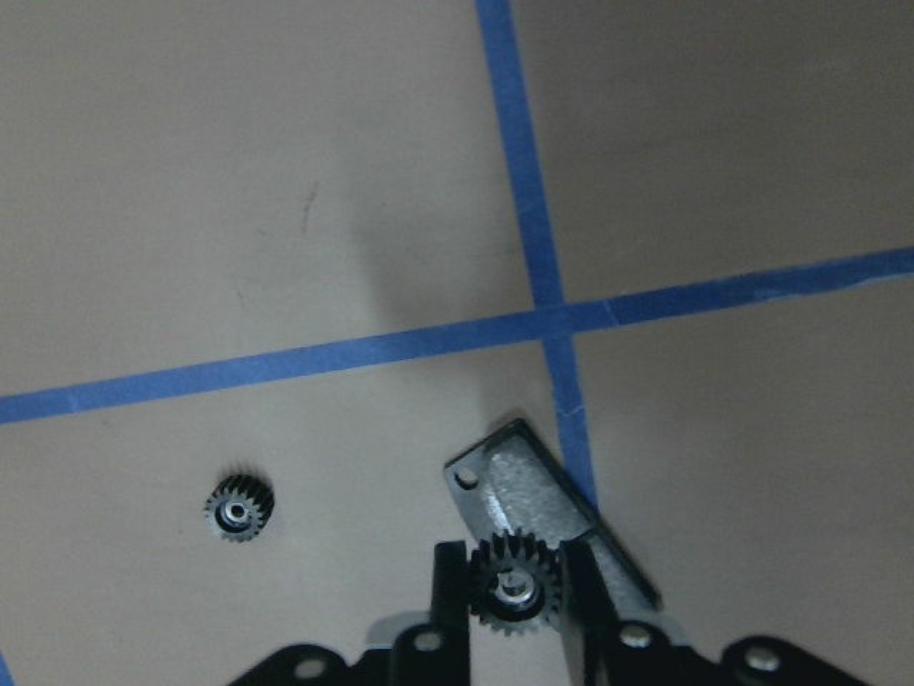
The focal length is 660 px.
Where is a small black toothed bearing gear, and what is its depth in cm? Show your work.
Position in the image: (239, 506)
Endpoints: (220, 536), (258, 479)
Apparent span = sqrt((258 - 220)^2 + (536 - 479)^2) = 69 px
True span: about 2.4 cm
Distance = focal length * true span / apparent span = 660 * 2.4 / 69 = 23.0 cm
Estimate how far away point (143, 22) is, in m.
0.19
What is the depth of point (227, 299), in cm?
21.1
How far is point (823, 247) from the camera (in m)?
0.20
